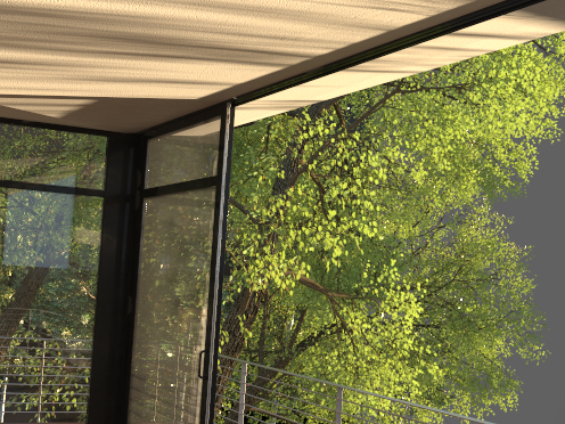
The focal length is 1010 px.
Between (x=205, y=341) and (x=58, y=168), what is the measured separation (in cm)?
220

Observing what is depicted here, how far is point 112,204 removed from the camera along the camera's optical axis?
7662 millimetres

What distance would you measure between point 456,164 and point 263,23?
13650 mm

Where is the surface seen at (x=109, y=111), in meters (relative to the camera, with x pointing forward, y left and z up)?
(6.19, 1.05, 0.61)

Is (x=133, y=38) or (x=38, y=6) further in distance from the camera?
(x=133, y=38)

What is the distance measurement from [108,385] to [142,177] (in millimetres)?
1597

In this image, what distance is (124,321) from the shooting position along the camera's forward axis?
7.67 m

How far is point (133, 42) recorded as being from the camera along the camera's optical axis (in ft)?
12.9

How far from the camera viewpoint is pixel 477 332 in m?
16.7

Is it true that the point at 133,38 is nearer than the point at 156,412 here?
Yes

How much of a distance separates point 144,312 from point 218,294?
1305 millimetres

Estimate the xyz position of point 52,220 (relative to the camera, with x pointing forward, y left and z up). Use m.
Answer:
(7.47, 1.70, -0.06)

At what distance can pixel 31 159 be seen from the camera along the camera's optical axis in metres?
7.43

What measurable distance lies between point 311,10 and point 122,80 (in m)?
1.63

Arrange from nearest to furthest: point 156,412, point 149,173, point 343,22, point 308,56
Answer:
1. point 343,22
2. point 308,56
3. point 156,412
4. point 149,173

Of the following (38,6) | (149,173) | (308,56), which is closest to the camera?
(38,6)

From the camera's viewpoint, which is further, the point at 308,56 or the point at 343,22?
the point at 308,56

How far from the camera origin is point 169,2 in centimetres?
326

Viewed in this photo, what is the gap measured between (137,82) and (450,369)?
1499 cm

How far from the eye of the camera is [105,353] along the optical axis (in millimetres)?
7594

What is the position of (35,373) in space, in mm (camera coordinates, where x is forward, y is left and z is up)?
(7379, 1807, -1181)

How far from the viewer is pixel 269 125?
15590 millimetres

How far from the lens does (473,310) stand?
1806cm
